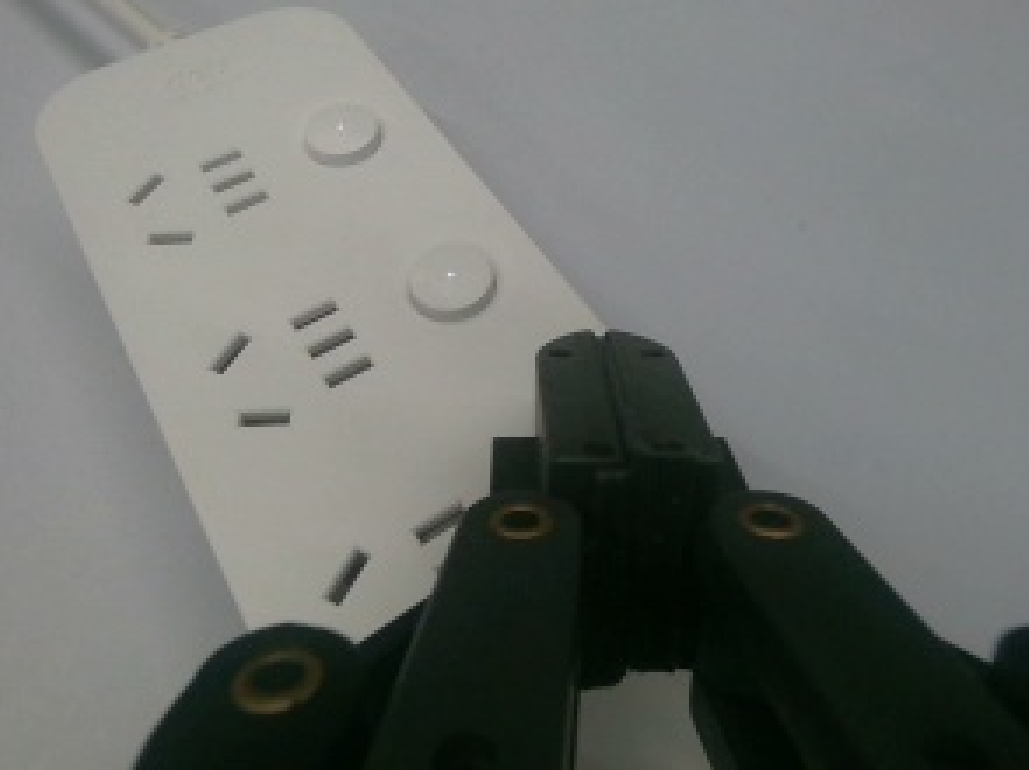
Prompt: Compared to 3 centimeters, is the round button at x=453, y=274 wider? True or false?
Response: false

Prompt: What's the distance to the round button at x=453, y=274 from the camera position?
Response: 12.6 centimeters

